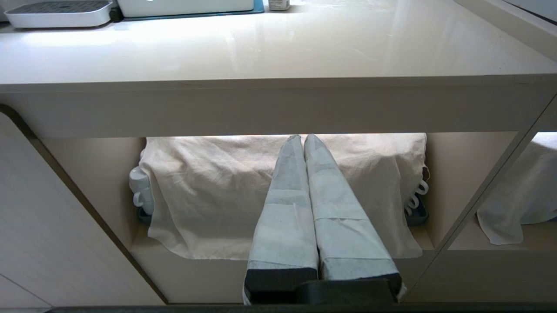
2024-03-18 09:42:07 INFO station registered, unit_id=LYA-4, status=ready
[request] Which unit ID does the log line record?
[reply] LYA-4
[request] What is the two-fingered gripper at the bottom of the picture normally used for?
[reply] It is used to grasp and hold objects.
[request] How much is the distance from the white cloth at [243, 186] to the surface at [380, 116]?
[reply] 40.1 cm
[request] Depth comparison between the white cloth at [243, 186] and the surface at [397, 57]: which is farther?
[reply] the white cloth at [243, 186]
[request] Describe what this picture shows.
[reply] A gripper with two pale, wrapped fingers points toward a recess under a glossy white countertop, where a cream cloth is draped over something.
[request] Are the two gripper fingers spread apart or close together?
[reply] Close together
